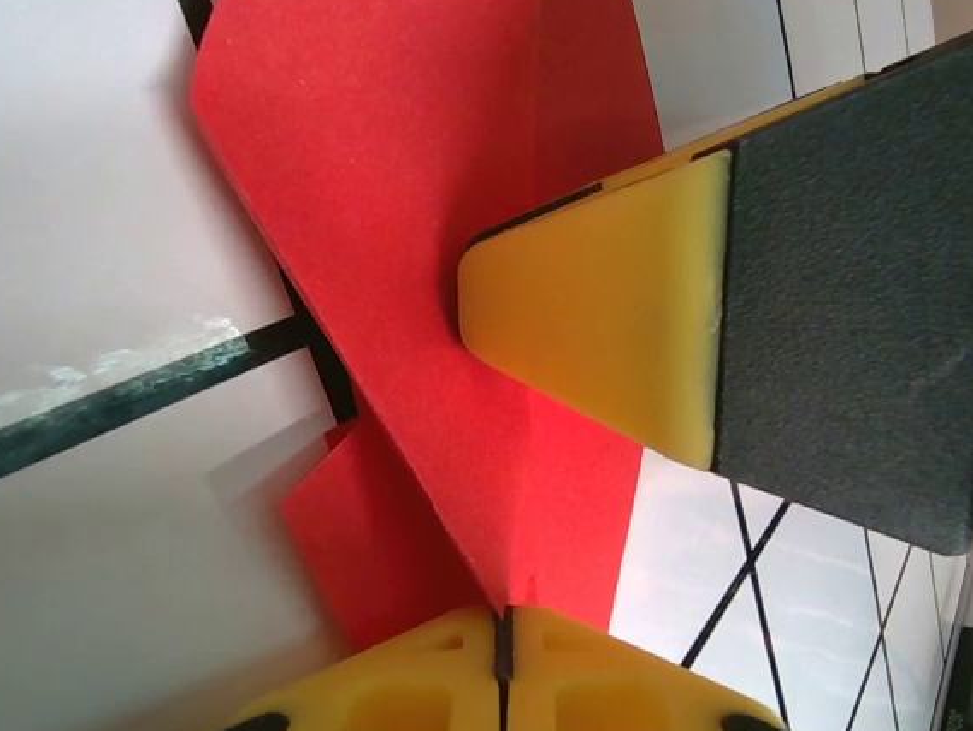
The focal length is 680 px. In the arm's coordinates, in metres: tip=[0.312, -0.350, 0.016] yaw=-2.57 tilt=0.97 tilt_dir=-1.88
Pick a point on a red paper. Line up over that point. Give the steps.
Red paper: pixel (385, 118)
Where the gripper would land: (458, 628)
Gap right in the picture ≈ -0.019 m
Gap up in the picture ≈ 0.069 m
Picture right, in the arm's axes = (cos(yaw), sin(yaw)) = (cos(-2.57), sin(-2.57)) = (-0.841, -0.541)
Picture up, in the arm's axes = (-sin(yaw), cos(yaw)) = (0.541, -0.841)
Move = gap right × picture right + gap up × picture up = -0.019 × (-0.841, -0.541) + 0.069 × (0.541, -0.841) = (0.053, -0.048) m
Target = tip + move = (0.312, -0.350) + (0.053, -0.048) = (0.365, -0.398) m
Length of the move = √(0.053² + (-0.048)²) = 0.072 m
Lined up before the move (within 0.02 m)? 0.072 ≥ 0.02, so no
